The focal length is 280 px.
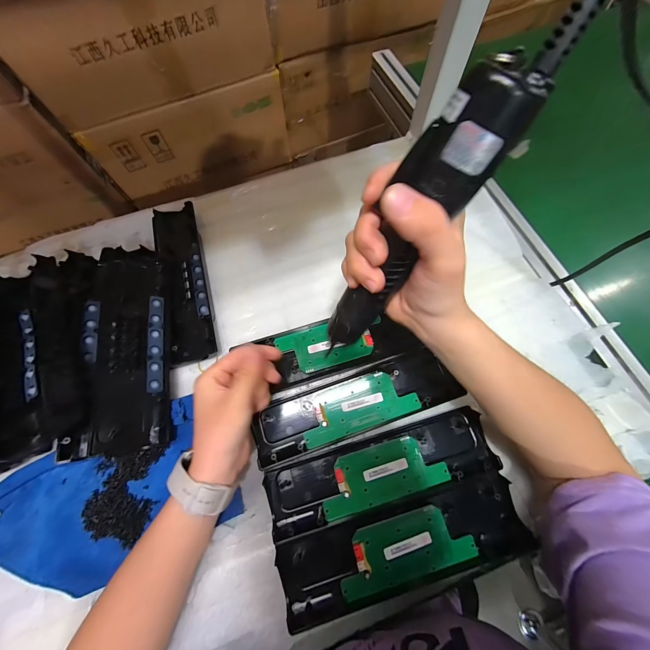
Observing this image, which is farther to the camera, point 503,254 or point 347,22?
point 347,22

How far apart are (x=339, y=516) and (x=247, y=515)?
9.9 centimetres

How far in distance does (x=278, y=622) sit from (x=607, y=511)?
0.986 ft

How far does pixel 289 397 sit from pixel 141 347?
18.7 centimetres

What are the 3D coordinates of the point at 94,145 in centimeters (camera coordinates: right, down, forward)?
(-59.5, -46.3, 71.5)

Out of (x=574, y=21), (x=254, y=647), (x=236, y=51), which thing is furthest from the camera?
(x=236, y=51)

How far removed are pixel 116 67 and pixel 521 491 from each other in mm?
1058

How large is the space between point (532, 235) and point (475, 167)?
37.8 cm

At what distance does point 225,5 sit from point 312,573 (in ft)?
3.332

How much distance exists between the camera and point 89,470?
1.027 ft

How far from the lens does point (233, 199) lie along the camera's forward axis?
1.496 ft

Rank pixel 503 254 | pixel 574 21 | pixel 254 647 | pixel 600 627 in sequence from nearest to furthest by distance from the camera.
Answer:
pixel 574 21 → pixel 600 627 → pixel 254 647 → pixel 503 254

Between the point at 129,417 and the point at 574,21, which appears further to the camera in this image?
the point at 129,417

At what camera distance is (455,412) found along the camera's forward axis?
1.062 feet

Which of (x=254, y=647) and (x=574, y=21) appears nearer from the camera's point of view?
(x=574, y=21)

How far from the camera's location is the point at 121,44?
1.935 ft

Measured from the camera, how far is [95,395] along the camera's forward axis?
290 millimetres

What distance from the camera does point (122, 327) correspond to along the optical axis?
33.2 cm

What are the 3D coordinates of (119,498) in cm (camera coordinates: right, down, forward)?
(-22.1, 18.6, 29.9)

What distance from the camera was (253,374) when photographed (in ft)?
0.804

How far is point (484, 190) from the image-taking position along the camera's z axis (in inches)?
17.30

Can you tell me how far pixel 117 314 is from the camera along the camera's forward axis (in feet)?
1.100

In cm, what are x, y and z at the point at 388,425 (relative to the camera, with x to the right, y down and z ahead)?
(7.5, 11.7, 32.4)
